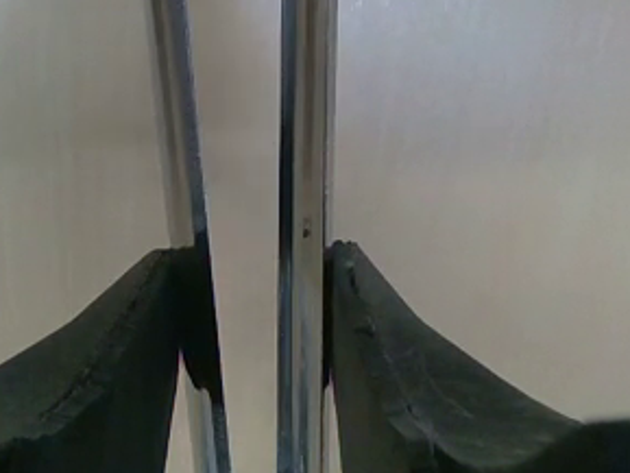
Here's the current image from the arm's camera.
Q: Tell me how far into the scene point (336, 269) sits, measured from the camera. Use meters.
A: 0.130 metres
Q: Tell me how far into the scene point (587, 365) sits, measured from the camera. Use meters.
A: 0.241 metres
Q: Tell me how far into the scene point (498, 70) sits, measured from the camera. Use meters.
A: 0.183 metres
